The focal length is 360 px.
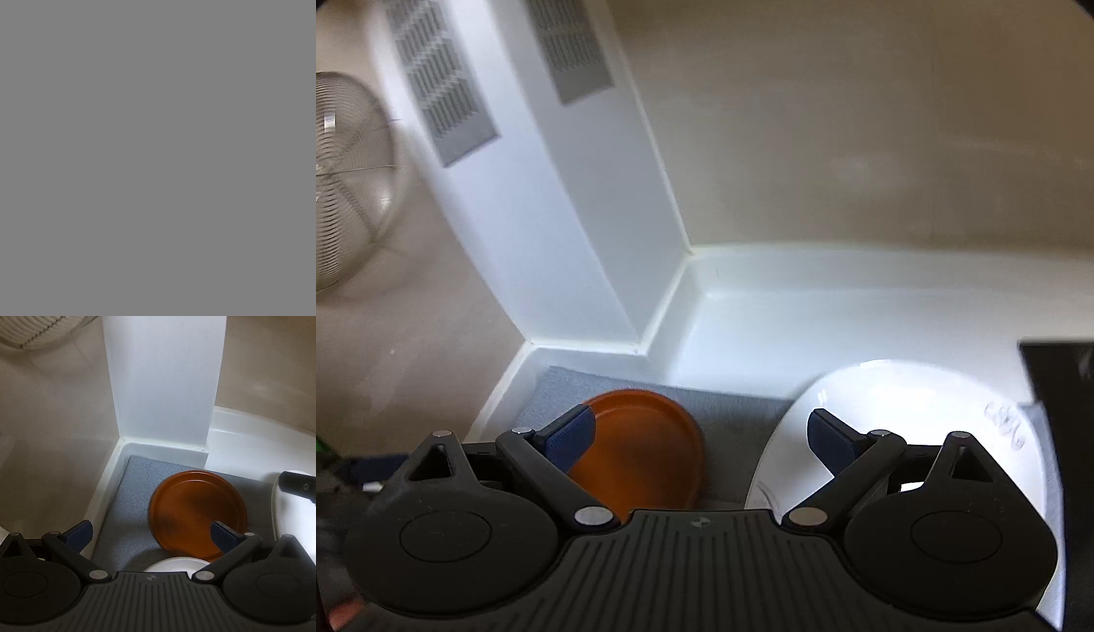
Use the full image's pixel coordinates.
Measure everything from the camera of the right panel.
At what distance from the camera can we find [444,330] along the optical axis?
26.4 centimetres

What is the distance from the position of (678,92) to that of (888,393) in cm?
31.3

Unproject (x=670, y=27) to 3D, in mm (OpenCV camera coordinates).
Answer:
(-27, -260, 236)

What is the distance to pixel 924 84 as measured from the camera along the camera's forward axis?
8.49 inches

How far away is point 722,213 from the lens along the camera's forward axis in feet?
1.210

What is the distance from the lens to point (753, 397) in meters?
0.303

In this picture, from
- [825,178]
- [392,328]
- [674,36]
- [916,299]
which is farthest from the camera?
[916,299]

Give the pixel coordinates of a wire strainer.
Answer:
[346, 204]

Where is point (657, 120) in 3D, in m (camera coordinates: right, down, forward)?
(-0.043, -0.198, 0.307)

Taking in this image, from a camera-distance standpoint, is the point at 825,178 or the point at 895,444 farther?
the point at 825,178

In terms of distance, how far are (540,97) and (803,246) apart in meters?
0.286

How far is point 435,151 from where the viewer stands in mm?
206

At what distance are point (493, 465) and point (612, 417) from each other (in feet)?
0.752

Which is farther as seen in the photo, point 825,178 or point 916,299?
point 916,299

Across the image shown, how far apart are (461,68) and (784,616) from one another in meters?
0.297

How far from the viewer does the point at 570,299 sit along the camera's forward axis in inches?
11.82

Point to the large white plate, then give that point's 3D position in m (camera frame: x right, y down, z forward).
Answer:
(899, 403), at (0.150, 0.058, 0.243)

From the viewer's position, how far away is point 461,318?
0.283m

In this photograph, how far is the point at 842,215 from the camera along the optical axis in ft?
1.094
